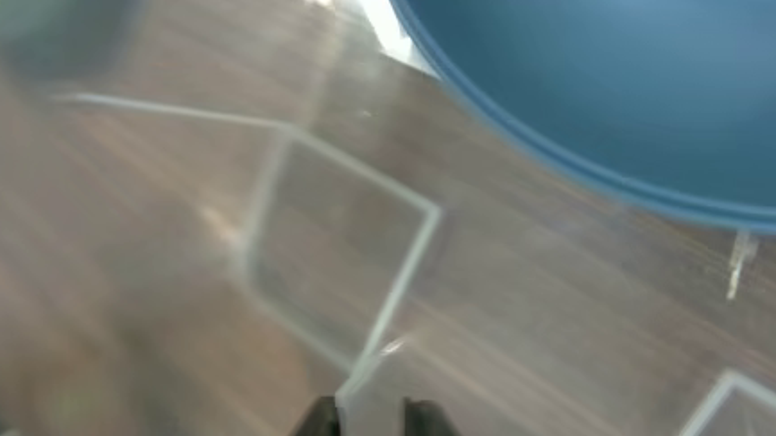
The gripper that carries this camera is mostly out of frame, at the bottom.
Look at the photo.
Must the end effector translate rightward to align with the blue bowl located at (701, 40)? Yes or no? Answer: Yes
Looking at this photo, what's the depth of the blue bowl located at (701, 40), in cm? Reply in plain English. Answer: Somewhere near 16.7 cm.
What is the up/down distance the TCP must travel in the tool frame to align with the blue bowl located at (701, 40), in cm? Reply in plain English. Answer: It's 4.7 cm up.
